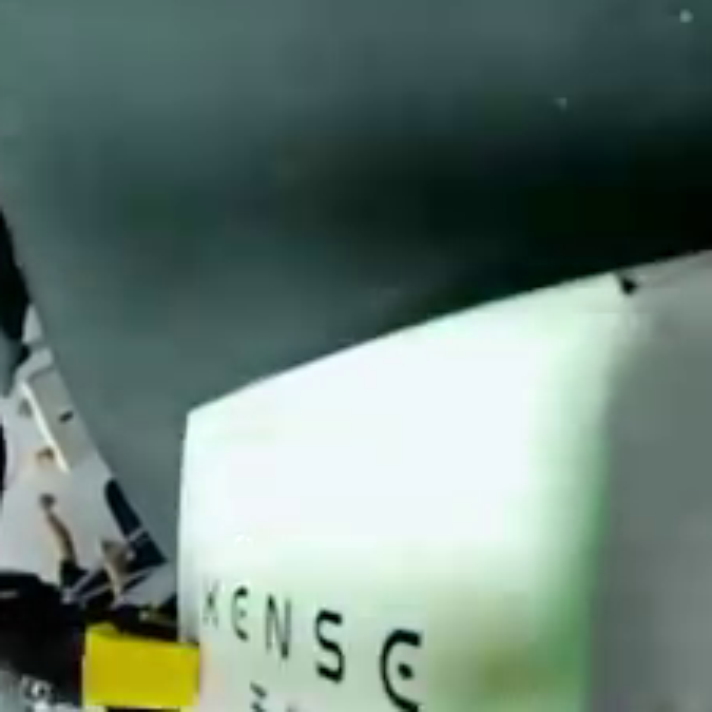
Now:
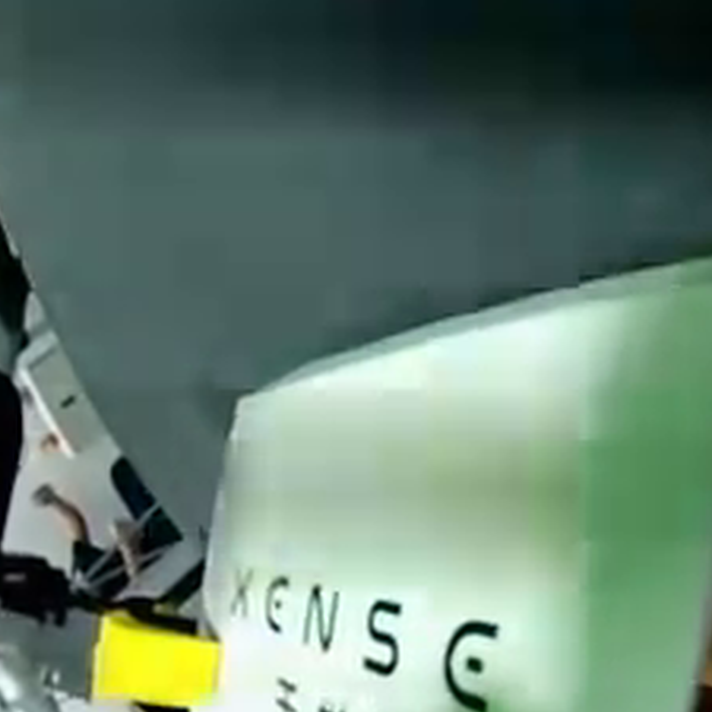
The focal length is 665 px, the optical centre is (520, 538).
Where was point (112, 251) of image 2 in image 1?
[102, 266]
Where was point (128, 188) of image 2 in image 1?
[118, 204]
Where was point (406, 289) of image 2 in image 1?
[357, 311]
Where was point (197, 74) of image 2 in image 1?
[181, 96]
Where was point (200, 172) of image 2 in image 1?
[181, 192]
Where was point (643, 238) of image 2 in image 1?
[568, 259]
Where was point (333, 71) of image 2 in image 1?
[297, 96]
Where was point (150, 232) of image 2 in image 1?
[136, 249]
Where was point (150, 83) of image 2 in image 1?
[140, 103]
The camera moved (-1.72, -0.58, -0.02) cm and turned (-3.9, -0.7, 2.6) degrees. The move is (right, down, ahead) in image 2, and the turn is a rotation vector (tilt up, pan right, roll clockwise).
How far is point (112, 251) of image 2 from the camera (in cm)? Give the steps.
Same point in image 1: (102, 266)
Lens distortion: too large to triangulate
Estimated depth ≈ 32.6 cm
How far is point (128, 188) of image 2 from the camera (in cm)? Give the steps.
Same point in image 1: (118, 204)
Lens distortion: too large to triangulate
Estimated depth ≈ 26.2 cm
